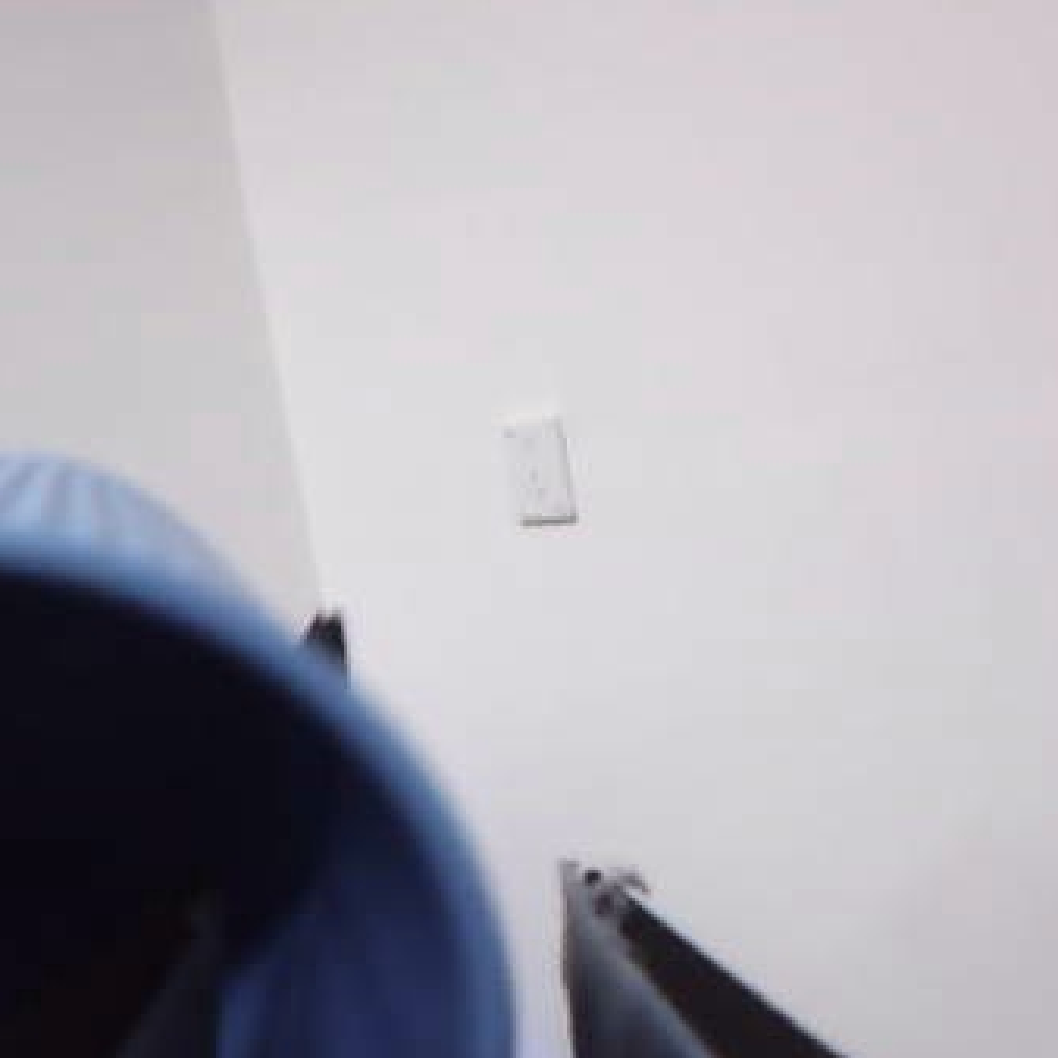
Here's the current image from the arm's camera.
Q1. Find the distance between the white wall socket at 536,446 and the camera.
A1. 1127 millimeters

